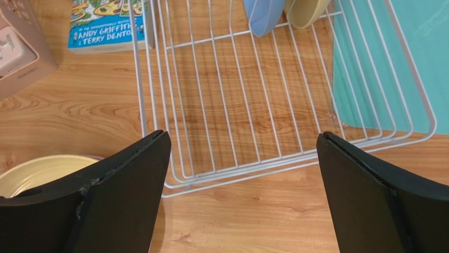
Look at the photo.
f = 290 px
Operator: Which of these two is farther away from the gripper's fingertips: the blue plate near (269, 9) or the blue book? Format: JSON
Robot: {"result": "blue book"}
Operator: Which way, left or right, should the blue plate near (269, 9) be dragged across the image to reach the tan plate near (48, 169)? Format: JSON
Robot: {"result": "left"}
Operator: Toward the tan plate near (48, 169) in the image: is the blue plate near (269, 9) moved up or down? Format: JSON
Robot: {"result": "down"}
